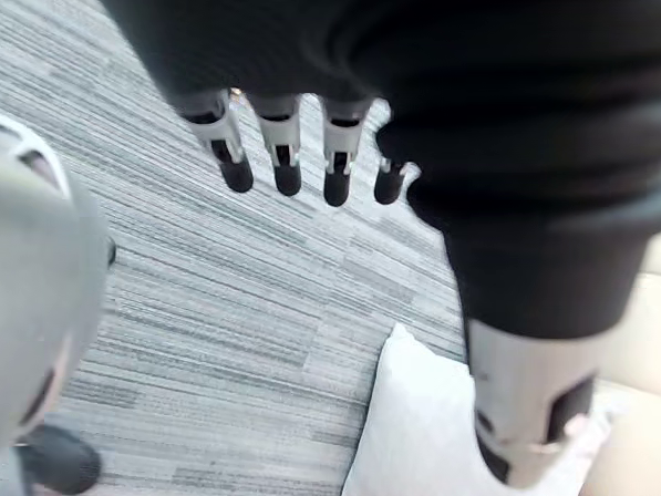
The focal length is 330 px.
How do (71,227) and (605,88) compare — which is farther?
(71,227)

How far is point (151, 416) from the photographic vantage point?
0.46 metres

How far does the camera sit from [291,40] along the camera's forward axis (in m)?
0.07

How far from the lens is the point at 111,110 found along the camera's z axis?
0.45m

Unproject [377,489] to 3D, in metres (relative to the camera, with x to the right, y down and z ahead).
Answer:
(0.079, 0.410, 0.549)

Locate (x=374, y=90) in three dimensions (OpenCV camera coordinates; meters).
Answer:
(0.008, -0.030, 0.065)

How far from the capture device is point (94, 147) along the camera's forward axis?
44.0 cm

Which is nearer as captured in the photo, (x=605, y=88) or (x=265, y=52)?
(x=605, y=88)

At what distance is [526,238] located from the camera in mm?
52

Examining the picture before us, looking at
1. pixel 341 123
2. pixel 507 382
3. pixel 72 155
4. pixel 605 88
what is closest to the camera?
pixel 605 88

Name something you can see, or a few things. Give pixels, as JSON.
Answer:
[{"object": "white cushion", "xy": [427, 442]}]

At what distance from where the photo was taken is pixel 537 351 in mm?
61

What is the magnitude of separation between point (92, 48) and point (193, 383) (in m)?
0.46

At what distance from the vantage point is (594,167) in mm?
45

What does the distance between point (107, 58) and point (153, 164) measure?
0.455 feet

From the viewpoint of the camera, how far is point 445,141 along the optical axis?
2.17 inches

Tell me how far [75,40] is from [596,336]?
1.939ft
